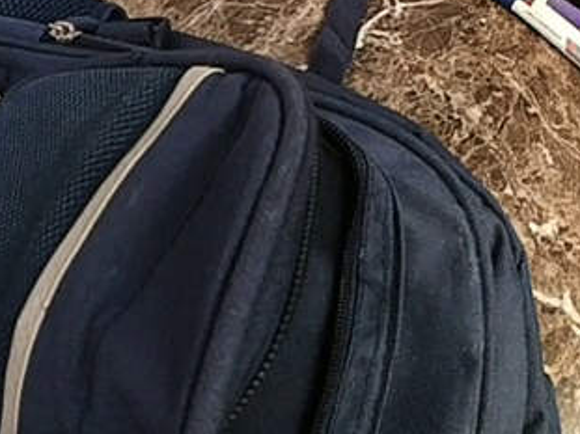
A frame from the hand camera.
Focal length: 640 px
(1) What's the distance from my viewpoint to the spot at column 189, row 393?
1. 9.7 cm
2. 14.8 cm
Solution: 1
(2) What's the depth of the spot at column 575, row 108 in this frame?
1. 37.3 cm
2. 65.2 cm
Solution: 1
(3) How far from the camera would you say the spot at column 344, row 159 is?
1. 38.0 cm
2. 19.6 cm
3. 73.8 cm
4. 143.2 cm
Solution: 2
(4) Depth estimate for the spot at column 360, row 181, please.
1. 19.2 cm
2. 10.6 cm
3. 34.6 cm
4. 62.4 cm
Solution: 1
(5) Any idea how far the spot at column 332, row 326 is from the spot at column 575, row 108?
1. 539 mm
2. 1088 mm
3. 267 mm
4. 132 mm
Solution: 3
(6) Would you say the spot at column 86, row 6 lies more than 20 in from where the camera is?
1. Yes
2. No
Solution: 2
